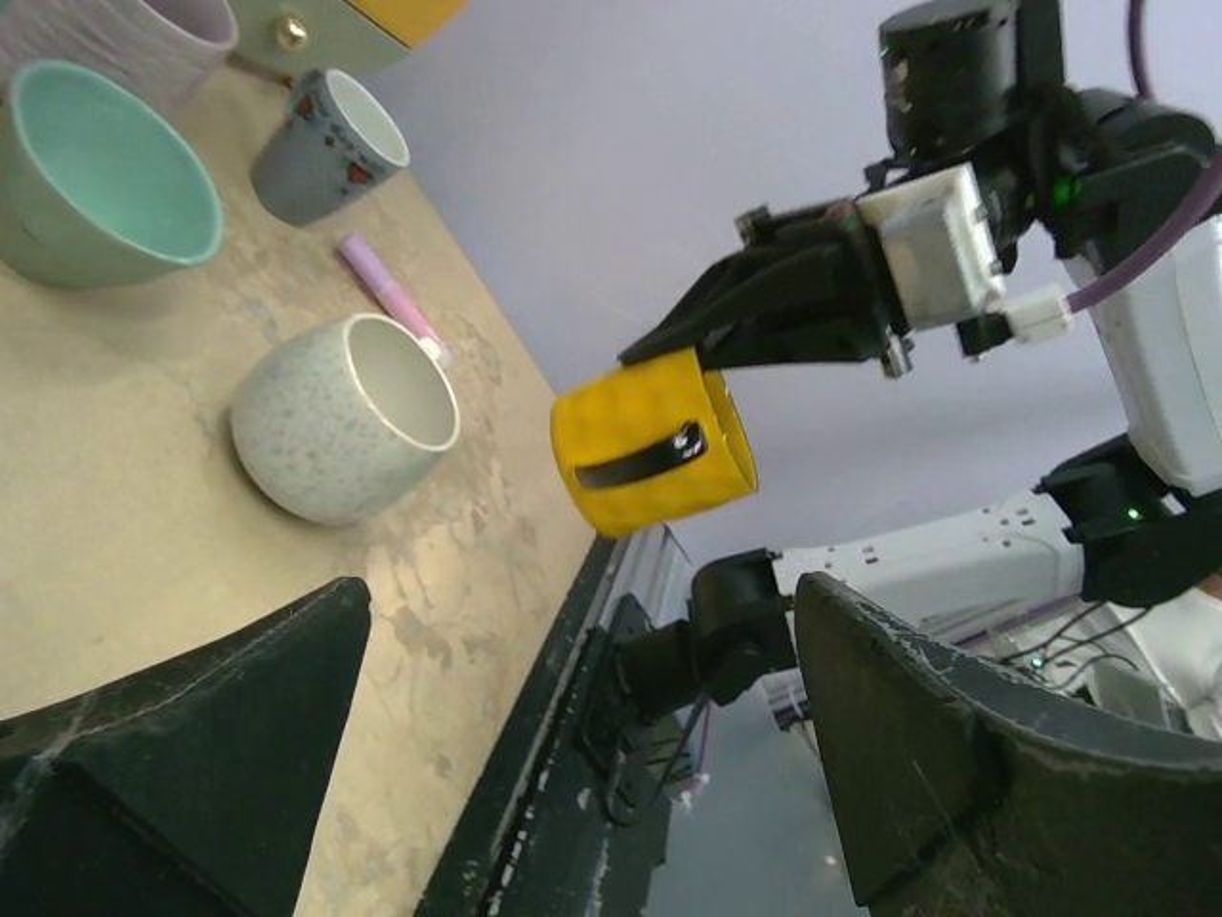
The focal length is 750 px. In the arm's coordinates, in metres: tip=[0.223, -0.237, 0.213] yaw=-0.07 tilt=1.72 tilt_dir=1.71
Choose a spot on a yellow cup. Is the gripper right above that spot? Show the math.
Yellow cup: at (652, 447)
Going straight down, the gripper lands at: (11, 902)
Gap right in the image ≈ 0.078 m
Gap up in the image ≈ 0.179 m
Image right, in the arm's axes = (cos(yaw), sin(yaw)) = (cos(-0.07), sin(-0.07)) = (0.998, -0.070)
Image up, in the arm's axes = (-sin(yaw), cos(yaw)) = (0.070, 0.998)
Move = gap right · image right + gap up · image up = 0.078 · (0.998, -0.070) + 0.179 · (0.070, 0.998) = (0.090, 0.173) m
Goal = tip + move = (0.223, -0.237) + (0.090, 0.173) = (0.313, -0.064) m
Distance to move = √(0.090² + 0.173²) = 0.195 m
Lined up (within 0.02 m)? 0.195 ≥ 0.02, so no
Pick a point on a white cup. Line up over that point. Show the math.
White cup: at (346, 415)
Going straight down, the gripper lands at: (11, 902)
Gap right in the image ≈ -0.017 m (as if seen from straight overhead; perspective puts the point's pixel right of the landing spot)
Gap up in the image ≈ 0.178 m
Image right, in the arm's axes = (cos(yaw), sin(yaw)) = (cos(-0.07), sin(-0.07)) = (0.998, -0.070)
Image up, in the arm's axes = (-sin(yaw), cos(yaw)) = (0.070, 0.998)
Move = gap right · image right + gap up · image up = -0.017 · (0.998, -0.070) + 0.178 · (0.070, 0.998) = (-0.005, 0.179) m
Goal = tip + move = (0.223, -0.237) + (-0.005, 0.179) = (0.218, -0.058) m
Distance to move = √((-0.005)² + 0.179²) = 0.179 m
Lined up to begin with (within 0.02 m)? 0.179 ≥ 0.02, so no
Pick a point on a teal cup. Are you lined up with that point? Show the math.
Teal cup: at (107, 199)
Going straight down, the gripper lands at: (11, 902)
Gap right in the image ≈ -0.148 m (as if seen from straight overhead; perspective puts the point's pixel right of the landing spot)
Gap up in the image ≈ 0.247 m
Image right, in the arm's axes = (cos(yaw), sin(yaw)) = (cos(-0.07), sin(-0.07)) = (0.998, -0.070)
Image up, in the arm's axes = (-sin(yaw), cos(yaw)) = (0.070, 0.998)
Move = gap right · image right + gap up · image up = -0.148 · (0.998, -0.070) + 0.247 · (0.070, 0.998) = (-0.130, 0.257) m
Goal = tip + move = (0.223, -0.237) + (-0.130, 0.257) = (0.093, 0.020) m
Distance to move = √((-0.130)² + 0.257²) = 0.288 m
Lined up (within 0.02 m)? 0.288 ≥ 0.02, so no
